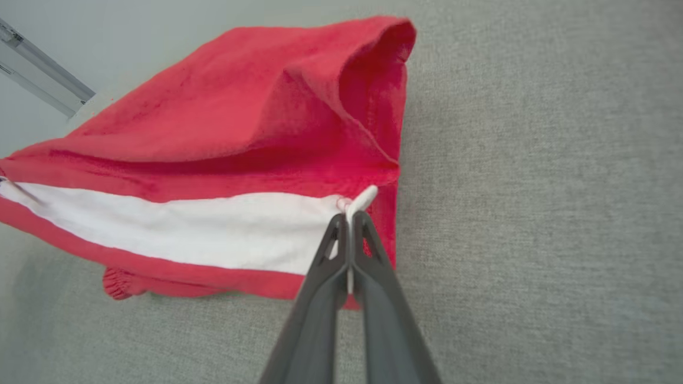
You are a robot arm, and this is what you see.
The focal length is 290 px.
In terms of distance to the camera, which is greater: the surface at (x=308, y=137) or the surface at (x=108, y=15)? The surface at (x=108, y=15) is further away.
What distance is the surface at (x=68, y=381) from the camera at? 198 millimetres or so.
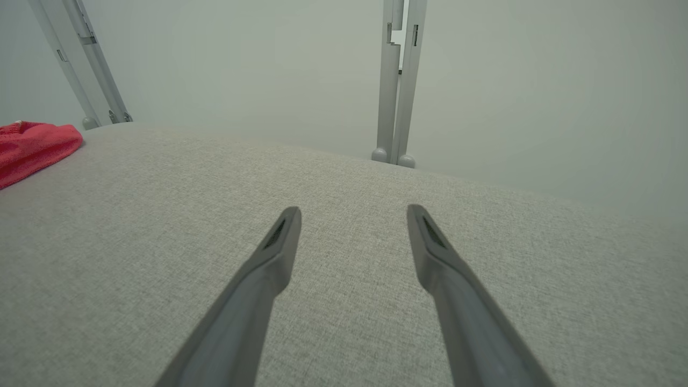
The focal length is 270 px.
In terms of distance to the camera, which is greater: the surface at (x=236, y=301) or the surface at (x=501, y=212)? The surface at (x=501, y=212) is further away.
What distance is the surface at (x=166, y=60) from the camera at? 794 millimetres or so.
